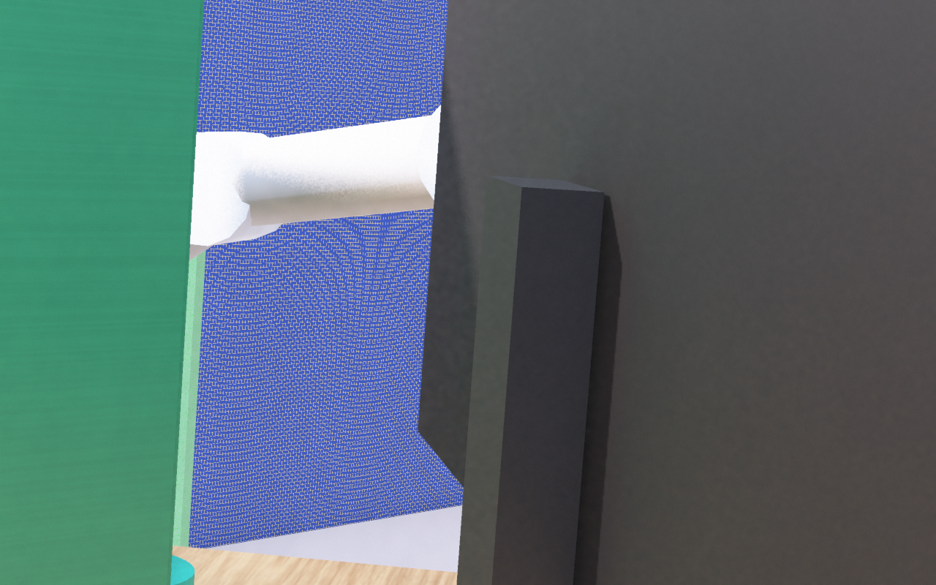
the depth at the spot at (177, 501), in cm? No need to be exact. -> About 341 centimeters.
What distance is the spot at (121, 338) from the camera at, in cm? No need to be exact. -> About 93 centimeters.
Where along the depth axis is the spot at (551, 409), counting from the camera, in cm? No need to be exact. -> About 59 centimeters.
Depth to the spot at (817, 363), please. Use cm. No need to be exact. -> About 41 centimeters.
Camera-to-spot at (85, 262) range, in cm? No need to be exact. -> About 91 centimeters.
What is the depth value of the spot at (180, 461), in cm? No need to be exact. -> About 340 centimeters.
